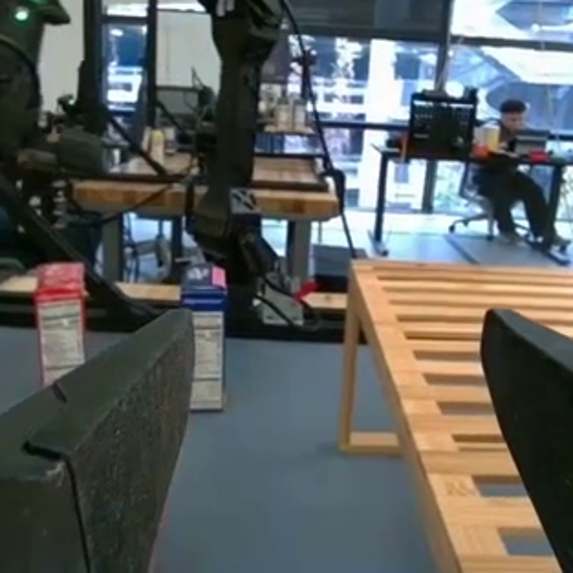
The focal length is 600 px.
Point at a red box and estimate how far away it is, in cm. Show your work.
Location: (57, 277)
Opposite edges: (37, 323), (83, 323)
Size in pixels = 83 − 37 = 46 px
Real size ≈ 3.9 cm
Depth = focal length × real size ÷ size in pixels = 600 × 3.9 ÷ 46 = 50.9 cm
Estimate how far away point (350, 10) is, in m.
4.20
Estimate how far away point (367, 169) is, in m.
4.41
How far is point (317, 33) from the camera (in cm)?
422.8
